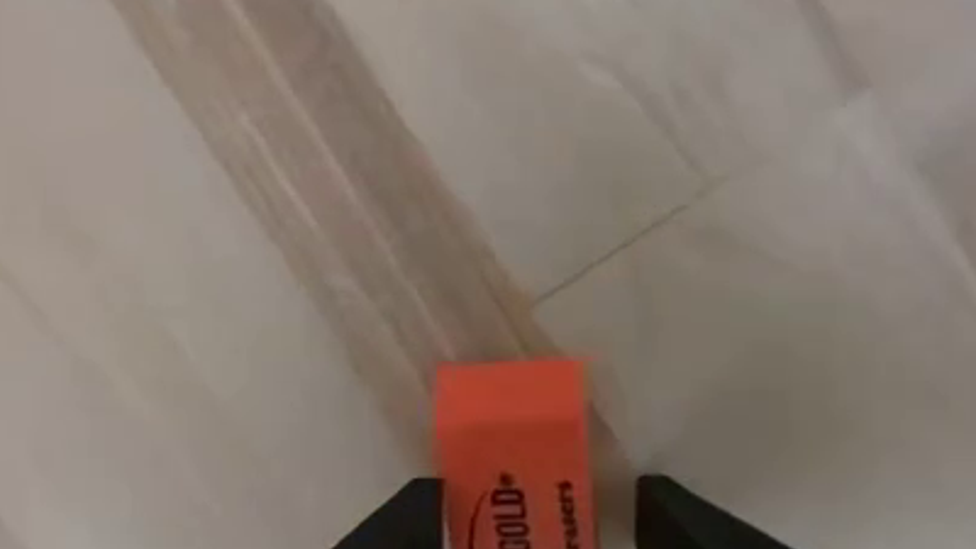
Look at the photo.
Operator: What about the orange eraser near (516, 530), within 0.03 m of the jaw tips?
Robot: Yes.
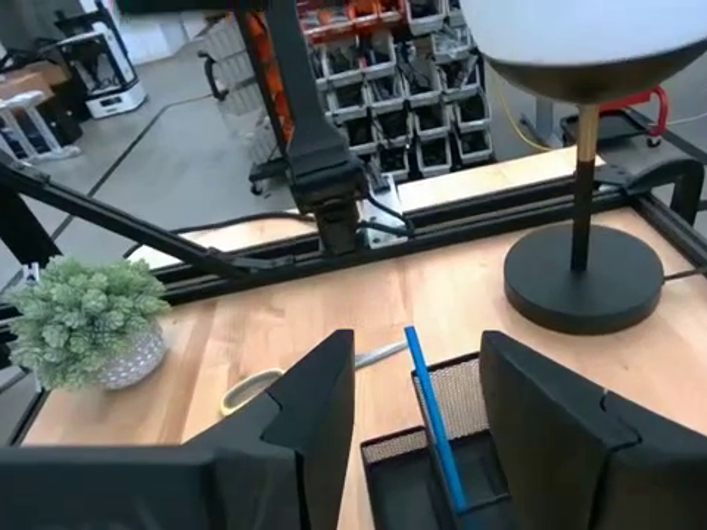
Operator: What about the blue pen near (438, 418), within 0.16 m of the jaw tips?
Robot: No.
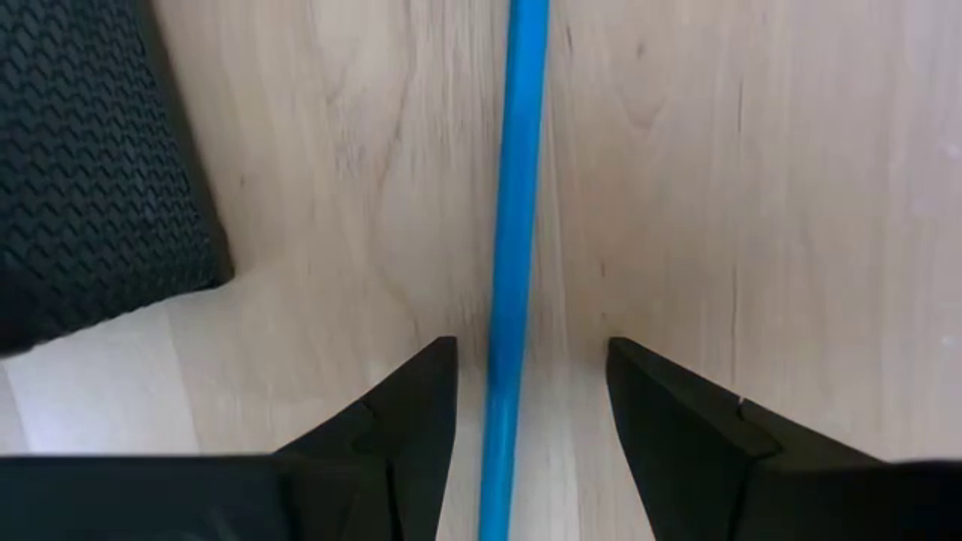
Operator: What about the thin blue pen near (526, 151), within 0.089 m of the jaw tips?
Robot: Yes.
